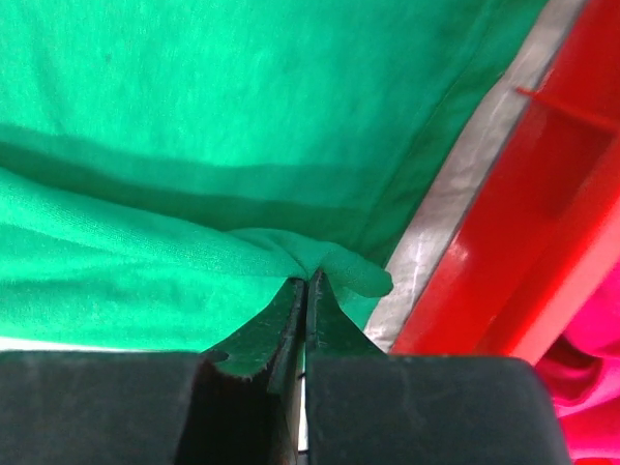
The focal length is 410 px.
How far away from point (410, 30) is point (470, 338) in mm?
114

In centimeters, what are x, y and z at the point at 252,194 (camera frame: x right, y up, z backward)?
(-2.3, 1.6, -16.6)

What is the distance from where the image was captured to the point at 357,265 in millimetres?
176

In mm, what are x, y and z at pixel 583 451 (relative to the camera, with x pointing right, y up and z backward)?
(121, -97, -175)

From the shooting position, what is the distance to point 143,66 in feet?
0.452

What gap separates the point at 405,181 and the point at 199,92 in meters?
0.088

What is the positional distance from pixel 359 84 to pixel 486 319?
9.7cm

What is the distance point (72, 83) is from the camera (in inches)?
5.43

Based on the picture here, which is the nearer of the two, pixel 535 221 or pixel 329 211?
pixel 535 221

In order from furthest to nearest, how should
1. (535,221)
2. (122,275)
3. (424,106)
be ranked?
(122,275) → (424,106) → (535,221)

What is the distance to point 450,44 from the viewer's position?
145 millimetres

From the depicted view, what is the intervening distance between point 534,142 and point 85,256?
0.597ft

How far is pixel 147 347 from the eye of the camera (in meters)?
0.199

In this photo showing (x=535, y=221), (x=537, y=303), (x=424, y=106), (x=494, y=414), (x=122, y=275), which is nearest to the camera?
(x=494, y=414)

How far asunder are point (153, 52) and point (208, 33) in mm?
19

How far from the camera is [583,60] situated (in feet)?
0.438

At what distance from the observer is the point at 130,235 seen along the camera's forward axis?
156mm

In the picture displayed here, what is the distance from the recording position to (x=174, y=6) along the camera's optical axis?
0.130 metres

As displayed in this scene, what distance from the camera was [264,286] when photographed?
0.608 ft

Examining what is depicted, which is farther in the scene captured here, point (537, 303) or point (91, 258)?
point (91, 258)

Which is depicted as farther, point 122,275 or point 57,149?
point 122,275

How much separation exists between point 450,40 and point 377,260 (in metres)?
0.095

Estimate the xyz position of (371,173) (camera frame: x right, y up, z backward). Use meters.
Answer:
(0.025, 0.024, -0.168)
